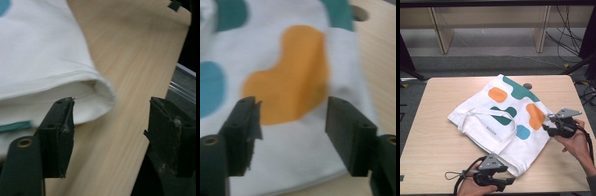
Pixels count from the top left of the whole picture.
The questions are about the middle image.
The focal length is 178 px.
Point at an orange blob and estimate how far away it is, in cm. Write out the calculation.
Pixel: (290, 82)
Endpoints: (275, 64), (322, 102)
Apparent size = √((322 − 275)² + (102 − 64)²) = 60 px
Real size ≈ 6.8 cm
Depth = focal length × real size ÷ apparent size = 178 × 6.8 ÷ 60 = 20.2 cm
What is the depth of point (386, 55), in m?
0.263
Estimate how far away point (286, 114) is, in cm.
18.4
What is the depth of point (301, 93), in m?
0.190
